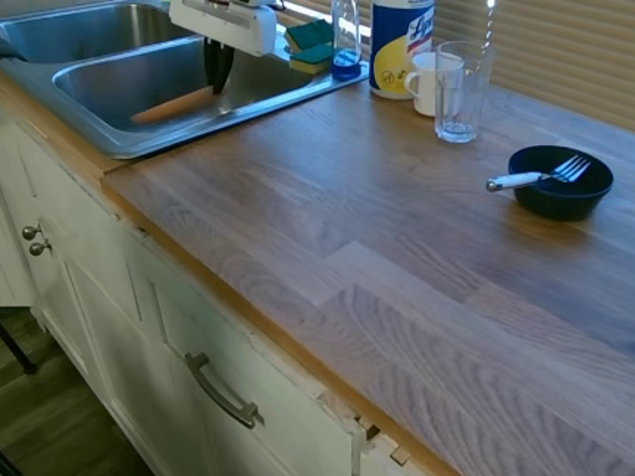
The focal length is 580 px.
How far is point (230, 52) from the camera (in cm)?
97.8
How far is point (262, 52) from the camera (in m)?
0.93
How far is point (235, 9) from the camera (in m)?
0.91
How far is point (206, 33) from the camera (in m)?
0.96
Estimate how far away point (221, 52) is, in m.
0.97
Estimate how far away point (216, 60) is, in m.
0.98
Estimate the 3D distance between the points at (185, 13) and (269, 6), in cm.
15.6
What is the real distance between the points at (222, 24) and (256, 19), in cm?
7.7
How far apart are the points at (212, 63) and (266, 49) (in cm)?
11.9
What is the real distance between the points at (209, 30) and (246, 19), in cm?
8.0
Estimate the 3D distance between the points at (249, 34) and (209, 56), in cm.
10.6
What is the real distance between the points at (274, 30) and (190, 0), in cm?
15.8
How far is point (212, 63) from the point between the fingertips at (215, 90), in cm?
5.1
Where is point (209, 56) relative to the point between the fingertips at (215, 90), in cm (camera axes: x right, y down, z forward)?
-0.2, -5.2, -3.4
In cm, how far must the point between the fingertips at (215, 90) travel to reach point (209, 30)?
11.0
